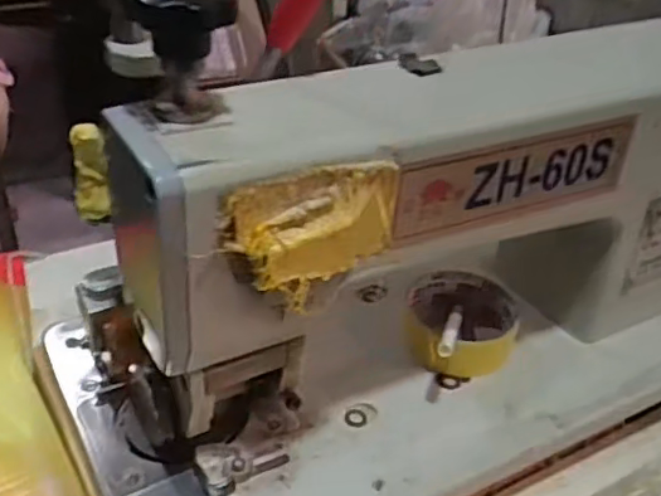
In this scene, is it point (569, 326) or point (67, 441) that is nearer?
point (67, 441)

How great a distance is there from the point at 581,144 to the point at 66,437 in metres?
0.358

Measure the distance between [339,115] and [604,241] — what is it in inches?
9.15

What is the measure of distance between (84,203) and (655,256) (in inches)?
15.27

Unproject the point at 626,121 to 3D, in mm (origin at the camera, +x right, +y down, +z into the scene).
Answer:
(172, -74, 431)

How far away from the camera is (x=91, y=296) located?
0.439 metres

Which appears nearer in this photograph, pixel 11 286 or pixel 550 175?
pixel 550 175

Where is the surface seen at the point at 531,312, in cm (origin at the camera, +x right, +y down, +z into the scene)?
(15.3, 4.9, 56.2)

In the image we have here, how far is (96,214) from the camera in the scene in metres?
0.403

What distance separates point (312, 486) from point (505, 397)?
15.3 centimetres

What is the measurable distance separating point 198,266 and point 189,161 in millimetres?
48

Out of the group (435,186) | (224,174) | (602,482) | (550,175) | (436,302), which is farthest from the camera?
(436,302)

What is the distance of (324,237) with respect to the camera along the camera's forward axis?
0.339 metres

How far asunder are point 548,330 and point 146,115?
35.0 centimetres

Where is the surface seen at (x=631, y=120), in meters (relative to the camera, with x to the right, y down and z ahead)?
(0.175, -0.074, 0.432)

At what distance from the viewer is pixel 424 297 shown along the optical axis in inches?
22.12

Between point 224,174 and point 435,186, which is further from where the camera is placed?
point 435,186

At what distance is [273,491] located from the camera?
0.414 meters

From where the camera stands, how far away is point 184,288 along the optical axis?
331 millimetres

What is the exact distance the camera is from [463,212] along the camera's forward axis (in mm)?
401

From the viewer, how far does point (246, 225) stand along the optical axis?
327mm

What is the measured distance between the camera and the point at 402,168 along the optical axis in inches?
14.16

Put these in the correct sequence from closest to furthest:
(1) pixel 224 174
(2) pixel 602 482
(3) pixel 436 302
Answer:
(1) pixel 224 174, (2) pixel 602 482, (3) pixel 436 302
